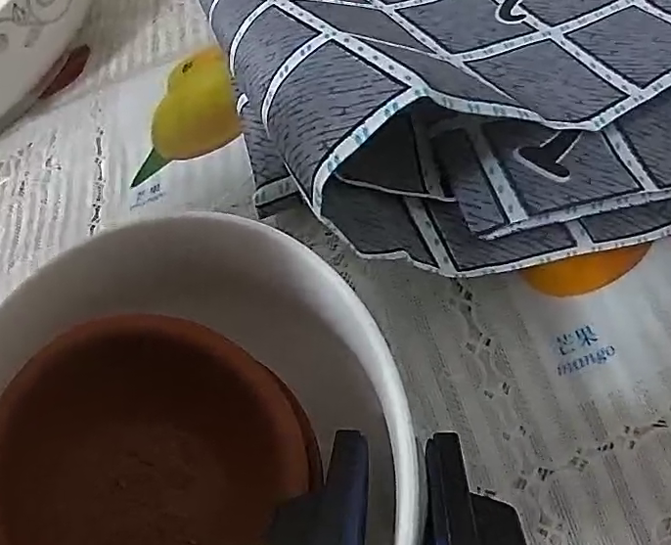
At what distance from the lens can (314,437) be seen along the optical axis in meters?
0.119

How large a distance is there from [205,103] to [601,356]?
0.190 meters

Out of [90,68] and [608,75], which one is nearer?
[608,75]

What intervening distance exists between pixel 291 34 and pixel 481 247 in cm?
7.7

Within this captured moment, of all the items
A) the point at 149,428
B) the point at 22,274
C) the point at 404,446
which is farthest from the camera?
the point at 22,274

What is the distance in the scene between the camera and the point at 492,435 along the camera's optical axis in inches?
5.71

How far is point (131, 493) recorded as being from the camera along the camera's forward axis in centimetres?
12.7

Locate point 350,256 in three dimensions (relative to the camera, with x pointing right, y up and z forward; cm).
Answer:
(0.5, 0.5, 18.5)

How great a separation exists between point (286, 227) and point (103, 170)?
110 mm

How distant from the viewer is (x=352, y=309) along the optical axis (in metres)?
0.108

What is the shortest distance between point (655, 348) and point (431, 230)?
6.8cm

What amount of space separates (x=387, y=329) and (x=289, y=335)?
4.3cm

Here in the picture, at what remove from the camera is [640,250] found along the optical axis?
0.156 m

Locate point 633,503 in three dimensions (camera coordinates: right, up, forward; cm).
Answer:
(7.0, -5.5, 12.4)

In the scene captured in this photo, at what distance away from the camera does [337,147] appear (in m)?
0.121

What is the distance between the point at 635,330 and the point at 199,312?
114 millimetres

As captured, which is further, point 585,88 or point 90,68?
point 90,68

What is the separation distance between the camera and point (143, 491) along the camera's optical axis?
0.420ft

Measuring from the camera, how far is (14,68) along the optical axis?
276 mm

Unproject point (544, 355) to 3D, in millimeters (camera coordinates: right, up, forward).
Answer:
(55, -22, 152)

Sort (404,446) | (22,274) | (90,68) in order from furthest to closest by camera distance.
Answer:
1. (90,68)
2. (22,274)
3. (404,446)

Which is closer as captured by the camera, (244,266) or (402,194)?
(244,266)

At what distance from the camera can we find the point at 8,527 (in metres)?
0.109
